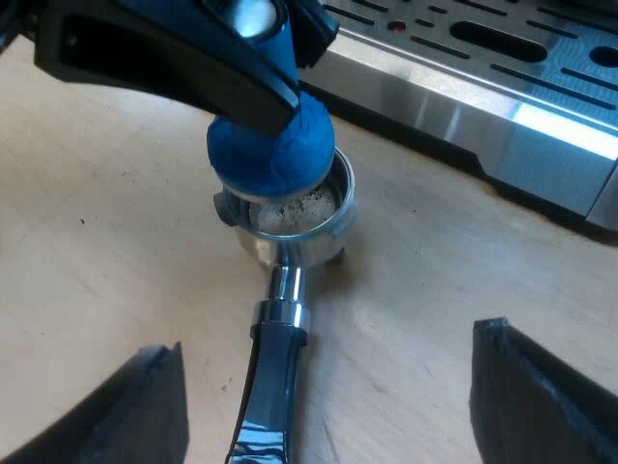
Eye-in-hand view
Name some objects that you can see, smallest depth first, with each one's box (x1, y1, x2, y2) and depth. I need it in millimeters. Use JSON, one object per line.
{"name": "metal portafilter", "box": [214, 149, 357, 464], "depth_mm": 248}
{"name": "silver espresso machine", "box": [300, 0, 618, 230], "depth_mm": 306}

